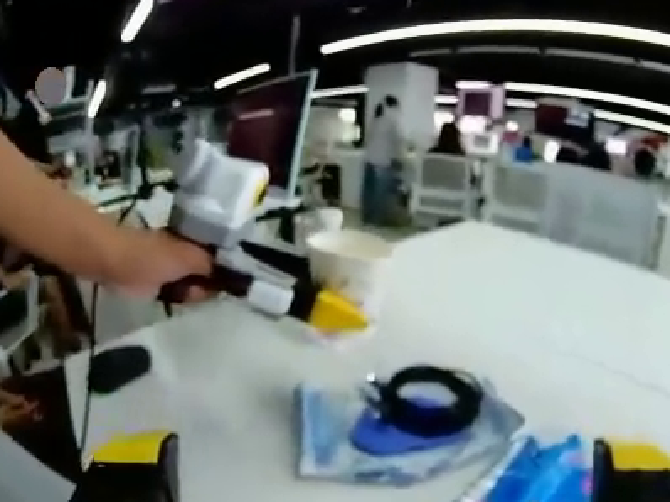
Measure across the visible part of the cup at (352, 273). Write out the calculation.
Physical span ~ 6.1 cm
Edge pixels: (310, 264), (384, 280)
Span in the image = sqrt((384 - 310)**2 + (280 - 264)**2) = 76 px
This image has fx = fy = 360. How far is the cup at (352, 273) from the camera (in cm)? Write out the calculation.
Depth = focal length * physical span / span in the image = 360 * 6.1 / 76 = 28.9 cm
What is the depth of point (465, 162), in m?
2.670
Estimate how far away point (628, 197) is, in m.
1.006
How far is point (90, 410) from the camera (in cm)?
30.0
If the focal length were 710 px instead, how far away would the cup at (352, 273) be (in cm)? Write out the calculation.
Depth = focal length * physical span / span in the image = 710 * 6.1 / 76 = 57.0 cm
